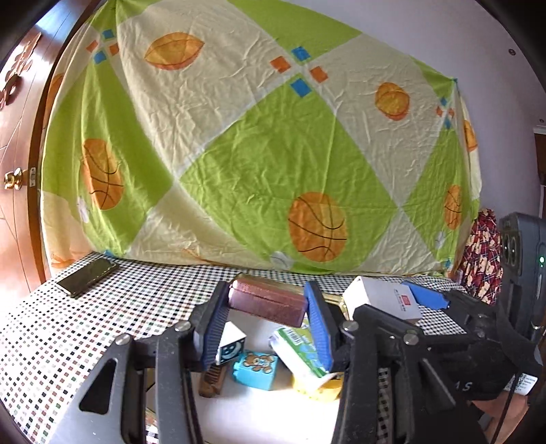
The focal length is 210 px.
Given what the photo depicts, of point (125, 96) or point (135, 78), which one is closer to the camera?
point (135, 78)

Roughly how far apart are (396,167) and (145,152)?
0.601m

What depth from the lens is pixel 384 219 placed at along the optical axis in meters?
0.479

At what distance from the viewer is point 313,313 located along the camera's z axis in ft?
0.314

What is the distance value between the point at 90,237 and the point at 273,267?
0.478 metres

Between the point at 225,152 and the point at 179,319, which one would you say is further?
the point at 225,152

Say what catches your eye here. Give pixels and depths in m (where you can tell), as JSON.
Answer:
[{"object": "tin tray", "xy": [266, 417]}, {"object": "basketball-print sheet", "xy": [239, 154], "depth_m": 0.388}, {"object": "dark phone", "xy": [87, 276]}, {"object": "maroon rectangular box", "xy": [270, 301], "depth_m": 0.102}, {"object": "checkered cloth", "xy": [68, 335]}, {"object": "blue bear block", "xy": [256, 369], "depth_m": 0.181}]

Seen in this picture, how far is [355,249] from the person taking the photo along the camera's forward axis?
487 millimetres

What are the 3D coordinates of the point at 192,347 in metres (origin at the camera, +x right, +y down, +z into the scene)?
(-0.029, 0.044, 0.068)

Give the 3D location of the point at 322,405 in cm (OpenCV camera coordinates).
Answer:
(6.1, 18.7, 16.4)

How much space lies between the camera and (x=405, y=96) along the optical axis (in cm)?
40.2

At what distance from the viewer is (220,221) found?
0.437 metres

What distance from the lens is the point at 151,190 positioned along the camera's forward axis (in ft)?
1.288

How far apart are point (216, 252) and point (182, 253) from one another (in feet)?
0.261

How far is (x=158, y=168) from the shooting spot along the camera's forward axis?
386 mm

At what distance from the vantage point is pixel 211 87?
339 mm

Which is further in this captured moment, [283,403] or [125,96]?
[125,96]

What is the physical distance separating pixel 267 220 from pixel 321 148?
193 mm
